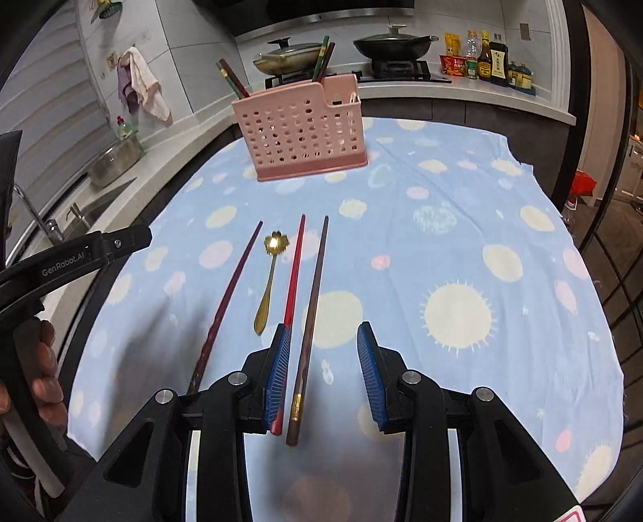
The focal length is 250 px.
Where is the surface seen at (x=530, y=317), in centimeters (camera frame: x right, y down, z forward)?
(18.3, 4.2, 16.1)

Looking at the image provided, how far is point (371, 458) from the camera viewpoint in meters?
0.127

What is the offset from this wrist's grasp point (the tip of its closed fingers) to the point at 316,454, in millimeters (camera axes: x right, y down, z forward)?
(-5, 88, 6)

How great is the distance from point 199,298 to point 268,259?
8.8 centimetres

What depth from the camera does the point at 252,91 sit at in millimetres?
1069

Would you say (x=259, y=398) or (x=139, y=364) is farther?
(x=139, y=364)

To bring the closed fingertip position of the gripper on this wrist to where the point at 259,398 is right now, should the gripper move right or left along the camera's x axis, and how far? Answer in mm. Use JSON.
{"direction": "left", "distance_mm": 21}

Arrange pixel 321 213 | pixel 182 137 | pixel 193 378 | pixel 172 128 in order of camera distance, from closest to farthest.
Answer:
pixel 193 378 → pixel 321 213 → pixel 182 137 → pixel 172 128

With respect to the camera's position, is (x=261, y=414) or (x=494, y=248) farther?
(x=494, y=248)

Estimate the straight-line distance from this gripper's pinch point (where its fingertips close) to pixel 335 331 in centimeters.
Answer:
6.9

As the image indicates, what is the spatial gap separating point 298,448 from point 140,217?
1.689 ft

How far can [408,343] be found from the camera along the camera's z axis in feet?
0.580

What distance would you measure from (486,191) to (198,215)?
0.436 m

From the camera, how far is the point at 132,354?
8.33 inches

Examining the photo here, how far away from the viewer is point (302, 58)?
0.682 m

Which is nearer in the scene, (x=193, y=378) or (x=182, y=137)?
(x=193, y=378)

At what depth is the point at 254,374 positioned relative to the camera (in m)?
0.081

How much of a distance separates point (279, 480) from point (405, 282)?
191mm

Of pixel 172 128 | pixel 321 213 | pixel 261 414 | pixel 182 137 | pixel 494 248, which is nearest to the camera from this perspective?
pixel 261 414

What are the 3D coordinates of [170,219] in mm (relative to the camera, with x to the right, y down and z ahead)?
(-273, -91, 379)

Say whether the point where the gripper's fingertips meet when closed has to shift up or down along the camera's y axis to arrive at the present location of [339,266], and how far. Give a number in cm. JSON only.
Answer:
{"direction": "up", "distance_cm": 4.0}

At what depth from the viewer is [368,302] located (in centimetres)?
20.7

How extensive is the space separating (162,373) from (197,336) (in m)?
0.056

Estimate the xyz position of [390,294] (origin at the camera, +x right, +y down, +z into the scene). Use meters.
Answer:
(0.058, 0.021, 0.208)

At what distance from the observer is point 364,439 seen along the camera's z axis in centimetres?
13.7

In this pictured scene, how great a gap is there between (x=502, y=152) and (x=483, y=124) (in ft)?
1.360

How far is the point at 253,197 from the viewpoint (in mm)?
357
